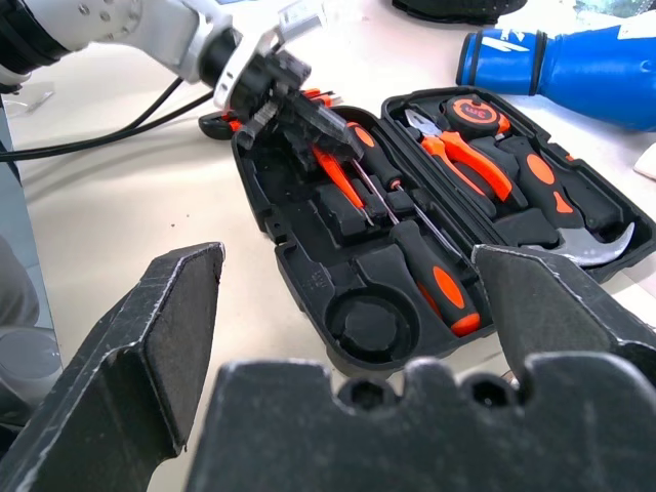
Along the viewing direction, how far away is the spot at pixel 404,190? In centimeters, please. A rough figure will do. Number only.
34

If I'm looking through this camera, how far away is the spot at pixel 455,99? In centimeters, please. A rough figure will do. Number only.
41

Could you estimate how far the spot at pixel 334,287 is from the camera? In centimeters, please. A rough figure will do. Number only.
26

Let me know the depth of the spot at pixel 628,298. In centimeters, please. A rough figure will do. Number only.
29

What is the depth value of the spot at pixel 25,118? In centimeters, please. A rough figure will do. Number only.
36

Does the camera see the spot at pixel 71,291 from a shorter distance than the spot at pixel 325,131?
yes

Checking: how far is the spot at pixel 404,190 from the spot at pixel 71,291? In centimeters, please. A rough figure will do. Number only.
26

